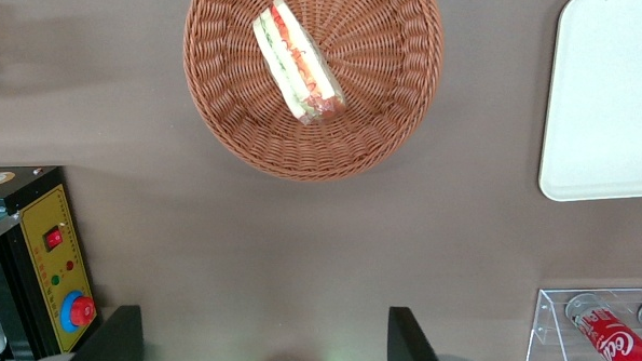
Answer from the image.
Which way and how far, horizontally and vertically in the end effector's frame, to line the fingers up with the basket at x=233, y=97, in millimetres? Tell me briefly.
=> Move 70mm to the left and 92mm up.
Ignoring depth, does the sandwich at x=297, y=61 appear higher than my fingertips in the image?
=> Yes.
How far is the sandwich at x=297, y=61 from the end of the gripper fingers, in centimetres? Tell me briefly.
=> The sandwich at x=297, y=61 lies roughly 32.5cm from the fingertips.
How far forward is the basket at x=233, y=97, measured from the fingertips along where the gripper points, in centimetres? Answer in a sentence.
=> The along-axis distance from the fingertips to the basket at x=233, y=97 works out to 39.2cm.
